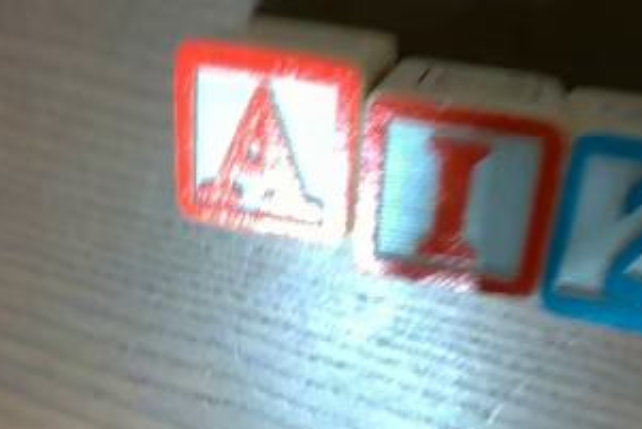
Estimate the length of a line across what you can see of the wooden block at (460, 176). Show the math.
Real size ≈ 2.8 cm
Endpoints: (362, 163), (555, 189)
Apparent size = sqrt((555 - 362)^2 + (189 - 163)^2) = 195 px
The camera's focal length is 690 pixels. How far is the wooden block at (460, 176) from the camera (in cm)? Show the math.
Distance = focal length * real size / apparent size = 690 * 2.8 / 195 = 9.9 cm
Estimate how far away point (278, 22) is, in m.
0.128
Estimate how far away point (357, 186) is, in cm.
10.5
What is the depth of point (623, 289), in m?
0.103
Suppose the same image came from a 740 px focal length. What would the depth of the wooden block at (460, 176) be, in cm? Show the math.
Distance = focal length * real size / apparent size = 740 * 2.8 / 195 = 10.6 cm
